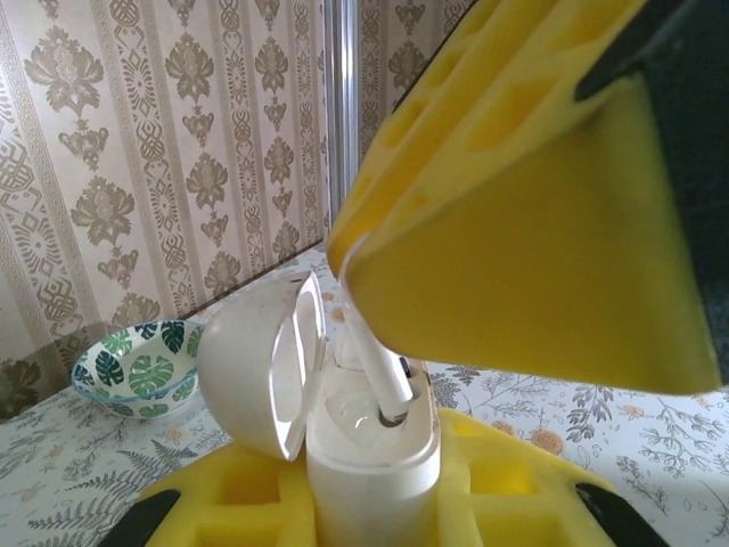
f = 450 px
(1) which is deeper the charging case seen at column 370, row 462 or pixel column 352, row 76
Format: JSON
Solution: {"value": "pixel column 352, row 76"}
(2) What depth would a depth sensor at the camera report for pixel column 314, row 17, in centimetres? Format: JSON
Solution: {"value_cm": 68.1}
(3) What's the depth to pixel column 154, row 42, in centimetres? Format: JSON
Solution: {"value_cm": 47.4}
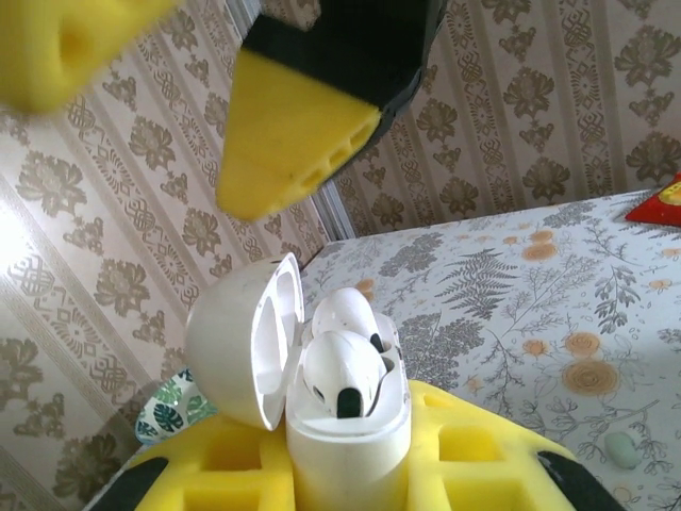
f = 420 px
(4) which is deeper the white charging case seen at column 346, row 431 or pixel column 501, row 25
Format: JSON
Solution: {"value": "pixel column 501, row 25"}
(5) What depth would a depth sensor at the camera report for pixel column 217, row 447, in centimetres? Format: JSON
Solution: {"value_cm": 6.8}
(6) What's the depth to pixel column 70, row 314, in centimetres? Format: JSON
Solution: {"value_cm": 44.5}
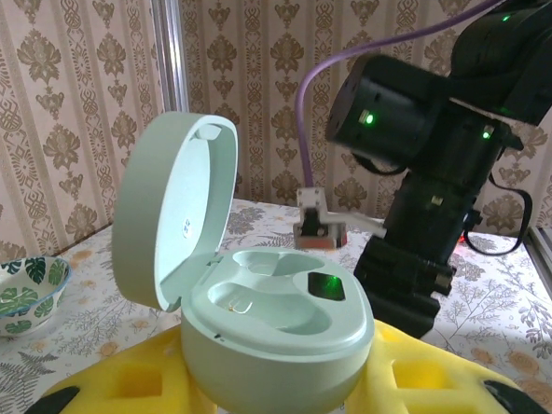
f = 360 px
(7) which is deeper the open case seen at column 252, row 303 or pixel column 288, row 105
Format: JSON
Solution: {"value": "pixel column 288, row 105"}
(8) What depth would a depth sensor at the camera report for pixel column 261, row 107, in centimetres? Format: JSON
Solution: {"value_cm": 75.8}
(9) What's the depth to pixel column 522, row 258, in centimetres? Format: JSON
Solution: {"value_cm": 55.8}
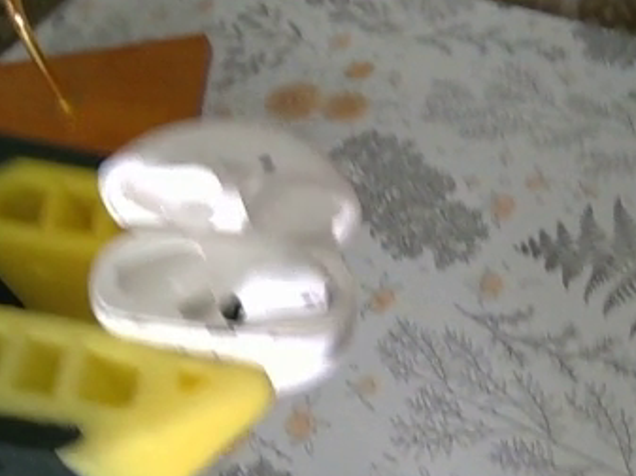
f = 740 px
(10) which is deeper pixel column 34, row 331 or pixel column 599, row 91
Format: JSON
Solution: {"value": "pixel column 599, row 91"}
(11) What depth would a depth sensor at the camera report for pixel column 150, row 469, in centimetres? Format: JSON
Solution: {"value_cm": 13.2}
(12) What's the depth to pixel column 10, row 325, in centimetres? Format: JSON
Solution: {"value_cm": 13.0}
